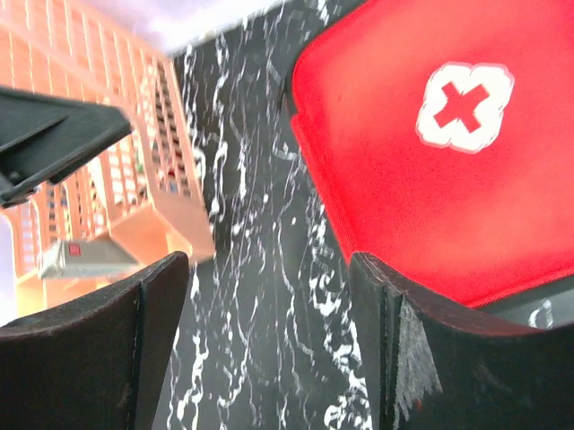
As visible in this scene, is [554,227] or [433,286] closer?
[554,227]

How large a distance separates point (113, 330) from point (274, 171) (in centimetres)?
35.7

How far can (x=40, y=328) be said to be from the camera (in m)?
0.068

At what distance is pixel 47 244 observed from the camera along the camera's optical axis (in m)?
0.559

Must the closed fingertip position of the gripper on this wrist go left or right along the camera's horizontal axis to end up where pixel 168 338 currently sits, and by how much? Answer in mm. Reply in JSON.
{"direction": "left", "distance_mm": 33}

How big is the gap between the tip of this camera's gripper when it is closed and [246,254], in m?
0.290

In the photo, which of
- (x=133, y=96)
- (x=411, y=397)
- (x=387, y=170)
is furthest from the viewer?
(x=133, y=96)

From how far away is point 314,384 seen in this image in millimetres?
371

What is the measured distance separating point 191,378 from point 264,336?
130 mm

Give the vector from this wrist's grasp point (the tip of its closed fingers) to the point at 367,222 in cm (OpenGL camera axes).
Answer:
(7.0, 1.3, -12.7)

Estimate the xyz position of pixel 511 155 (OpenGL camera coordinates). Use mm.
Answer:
(140, 39, -218)

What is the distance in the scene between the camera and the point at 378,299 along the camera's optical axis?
103mm

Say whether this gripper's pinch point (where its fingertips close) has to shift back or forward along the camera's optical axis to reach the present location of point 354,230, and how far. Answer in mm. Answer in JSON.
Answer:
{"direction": "forward", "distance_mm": 134}

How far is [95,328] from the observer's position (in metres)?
0.075

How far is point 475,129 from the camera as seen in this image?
0.231 m

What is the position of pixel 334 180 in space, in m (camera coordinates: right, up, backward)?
(0.039, 0.032, -0.295)

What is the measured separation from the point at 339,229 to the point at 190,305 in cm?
27.0

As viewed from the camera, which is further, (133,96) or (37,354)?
(133,96)

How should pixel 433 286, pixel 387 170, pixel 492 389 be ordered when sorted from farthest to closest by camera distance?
pixel 387 170
pixel 433 286
pixel 492 389

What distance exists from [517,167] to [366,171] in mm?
101

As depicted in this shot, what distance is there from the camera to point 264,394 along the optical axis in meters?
0.400

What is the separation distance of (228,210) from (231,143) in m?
0.089

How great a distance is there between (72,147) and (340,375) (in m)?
0.312

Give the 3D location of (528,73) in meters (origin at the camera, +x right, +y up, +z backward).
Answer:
(0.150, 0.090, -0.217)

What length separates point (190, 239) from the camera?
0.429 m

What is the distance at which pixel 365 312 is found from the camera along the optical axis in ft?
0.393

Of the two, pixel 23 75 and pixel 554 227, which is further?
pixel 23 75
